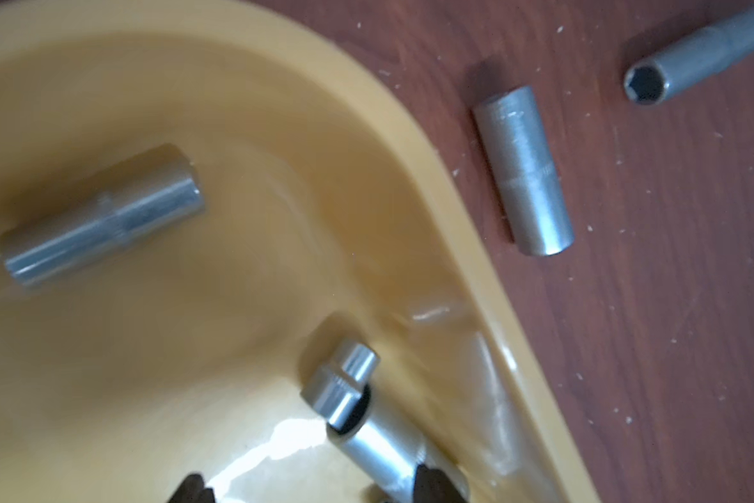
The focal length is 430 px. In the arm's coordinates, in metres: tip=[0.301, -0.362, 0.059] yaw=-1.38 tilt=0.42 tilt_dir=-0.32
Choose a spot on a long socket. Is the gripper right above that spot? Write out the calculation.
Long socket: at (378, 442)
Spot straight below the gripper: (291, 395)
Offset right in the picture ≈ 0.024 m
Offset up in the picture ≈ -0.010 m
Picture right, in the arm's axes = (cos(yaw), sin(yaw)) = (cos(-1.38), sin(-1.38)) = (0.190, -0.982)
Picture up, in the arm's axes = (-sin(yaw), cos(yaw)) = (0.982, 0.190)
Move = offset right × picture right + offset up × picture up = 0.024 × (0.190, -0.982) + (-0.010) × (0.982, 0.190) = (-0.005, -0.025) m
Target = tip + move = (0.301, -0.362) + (-0.005, -0.025) = (0.296, -0.387) m
Length of the move = √((-0.005)² + (-0.025)²) = 0.025 m
Lined up (within 0.02 m)? 0.025 ≥ 0.02, so no
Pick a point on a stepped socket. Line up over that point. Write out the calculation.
Stepped socket: at (345, 379)
Spot straight below the gripper: (291, 395)
Offset right in the picture ≈ 0.015 m
Offset up in the picture ≈ 0.008 m
Picture right, in the arm's axes = (cos(yaw), sin(yaw)) = (cos(-1.38), sin(-1.38)) = (0.190, -0.982)
Picture up, in the arm's axes = (-sin(yaw), cos(yaw)) = (0.982, 0.190)
Move = offset right × picture right + offset up × picture up = 0.015 × (0.190, -0.982) + 0.008 × (0.982, 0.190) = (0.011, -0.013) m
Target = tip + move = (0.301, -0.362) + (0.011, -0.013) = (0.312, -0.375) m
Length of the move = √(0.011² + (-0.013)²) = 0.017 m
Already lined up (within 0.02 m)? 0.017 < 0.02, so yes
